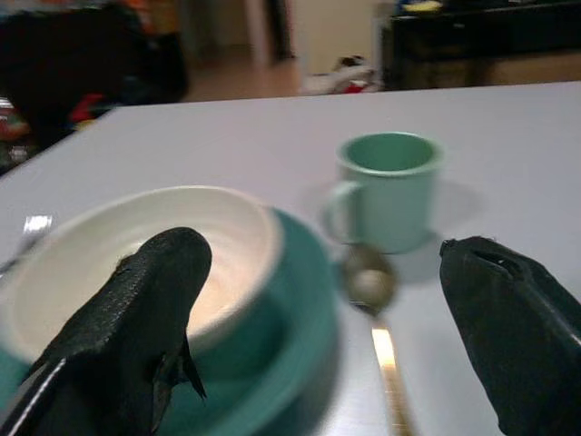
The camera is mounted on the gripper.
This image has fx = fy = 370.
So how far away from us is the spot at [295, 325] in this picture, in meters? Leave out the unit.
0.227
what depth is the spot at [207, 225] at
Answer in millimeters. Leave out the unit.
278
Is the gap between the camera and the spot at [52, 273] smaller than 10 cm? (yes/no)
no
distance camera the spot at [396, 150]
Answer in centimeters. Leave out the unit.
33.3
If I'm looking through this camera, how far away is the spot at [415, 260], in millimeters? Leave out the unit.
306
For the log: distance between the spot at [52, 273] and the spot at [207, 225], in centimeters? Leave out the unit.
10.4
